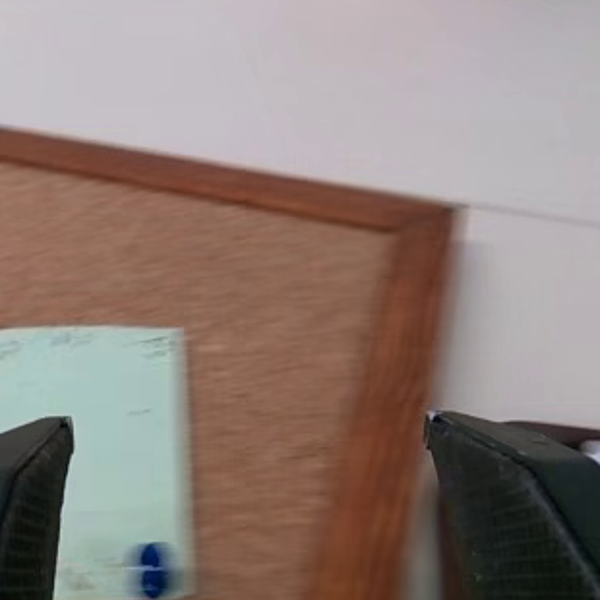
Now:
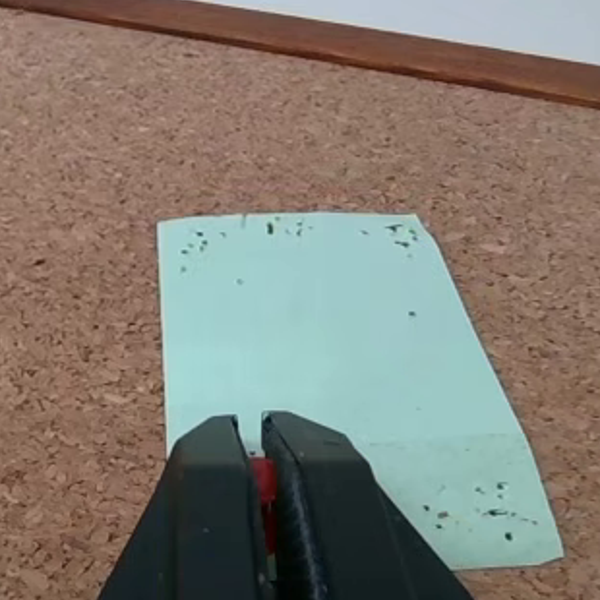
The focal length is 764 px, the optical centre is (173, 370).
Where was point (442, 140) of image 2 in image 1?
[199, 254]
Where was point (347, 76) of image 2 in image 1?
[137, 198]
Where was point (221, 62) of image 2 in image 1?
[42, 188]
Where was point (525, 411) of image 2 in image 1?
[200, 476]
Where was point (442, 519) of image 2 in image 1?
[119, 557]
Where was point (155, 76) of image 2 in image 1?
out of view
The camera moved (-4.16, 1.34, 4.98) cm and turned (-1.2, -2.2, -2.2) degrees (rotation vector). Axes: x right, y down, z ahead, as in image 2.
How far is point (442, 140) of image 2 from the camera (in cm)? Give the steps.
Same point in image 1: (199, 254)
Lens distortion: small
With the camera's turn undone = (199, 254) rotated by (1.2, 2.2, 2.2) degrees = (233, 239)
Disparity in x = 233 − 442 = -209 px
Pixels from centre = 233 − 173 = 60 px
Depth = (focal length × move right − pixels from centre × move ahead) ÷ disparity = (764 × (-4.16) − 60 × 4.98) ÷ (-209) = (-3178.24 − 298.8) ÷ (-209) = -3477.04 ÷ (-209) = 16.6 cm
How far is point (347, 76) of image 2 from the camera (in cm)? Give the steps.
Same point in image 1: (137, 198)
Lens distortion: small
With the camera's turn undone = (137, 198) rotated by (1.2, 2.2, 2.2) degrees = (173, 181)
Disparity in x = 173 − 347 = -174 px
Pixels from centre = 173 − 173 = 0 px
Depth = (focal length × move right − pixels from centre × move ahead) ÷ disparity = (764 × (-4.16) − 0 × 4.98) ÷ (-174) = (-3178.24 − 0) ÷ (-174) = -3178.24 ÷ (-174) = 18.3 cm
